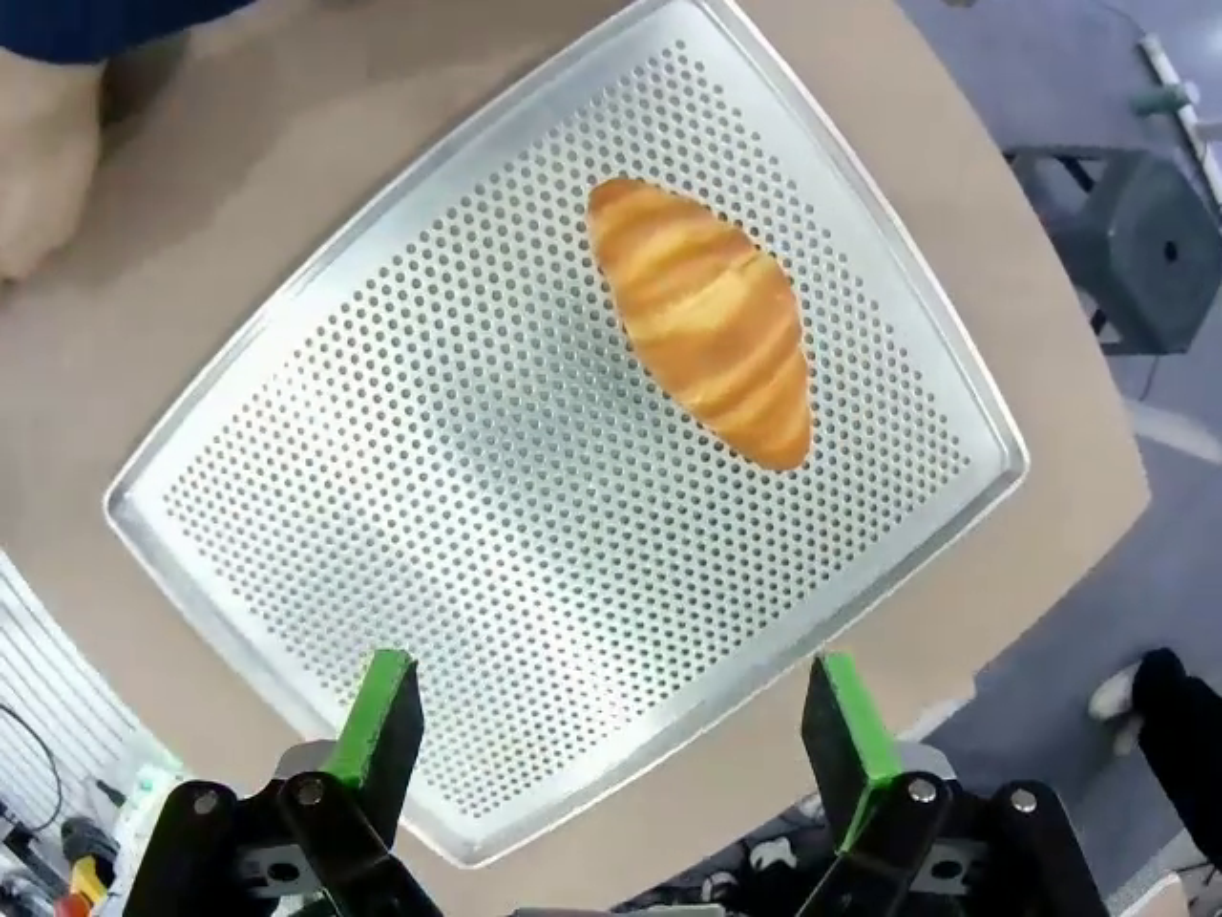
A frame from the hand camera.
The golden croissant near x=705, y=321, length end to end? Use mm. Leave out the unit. 131
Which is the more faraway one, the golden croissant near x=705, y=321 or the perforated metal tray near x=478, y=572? perforated metal tray
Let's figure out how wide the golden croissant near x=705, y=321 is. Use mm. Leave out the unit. 70
